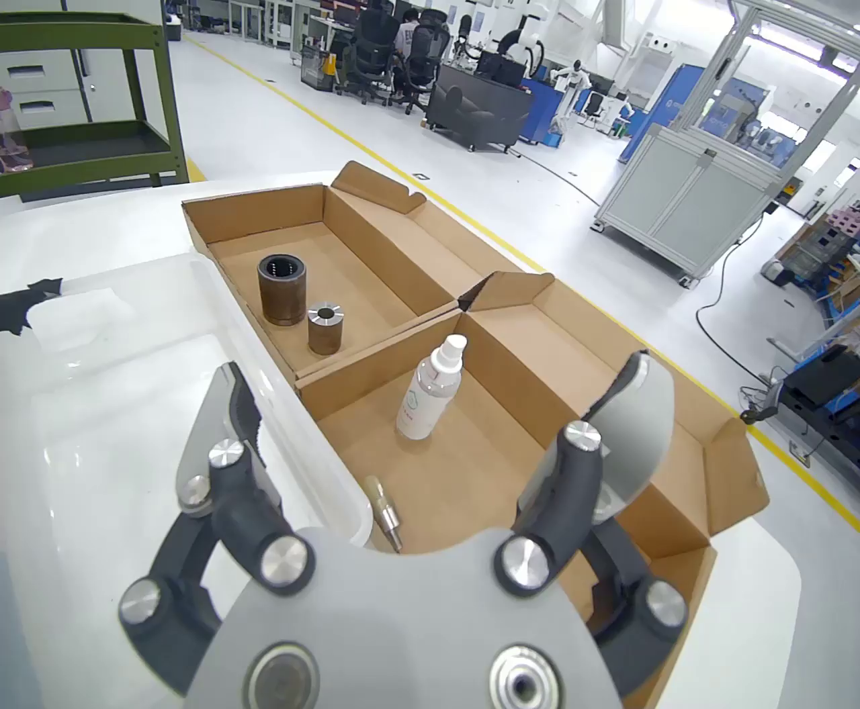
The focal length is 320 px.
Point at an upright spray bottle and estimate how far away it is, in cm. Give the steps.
Position in the image: (430, 396)
Edge pixels: (413, 376), (453, 396)
Apparent span = √((453 - 413)² + (396 - 376)²) = 45 px
True span ≈ 3.9 cm
Distance from the camera = focal length × true span / apparent span = 320 × 3.9 / 45 = 27.7 cm
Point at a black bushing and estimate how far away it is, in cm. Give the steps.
Position in the image: (282, 290)
Edge pixels: (282, 254), (282, 325)
Apparent span = 325 - 254 = 71 px
True span ≈ 8.4 cm
Distance from the camera = focal length × true span / apparent span = 320 × 8.4 / 71 = 37.9 cm
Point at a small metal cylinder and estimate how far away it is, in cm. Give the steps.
Position in the image: (326, 329)
Edge pixels: (308, 329), (342, 329)
Apparent span = 342 - 308 = 34 px
True span ≈ 3.7 cm
Distance from the camera = focal length × true span / apparent span = 320 × 3.7 / 34 = 34.8 cm
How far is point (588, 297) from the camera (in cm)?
177.3
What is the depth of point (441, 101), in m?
3.119
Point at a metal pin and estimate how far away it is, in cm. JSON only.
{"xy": [384, 513], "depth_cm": 26.9}
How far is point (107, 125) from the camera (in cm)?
96.0
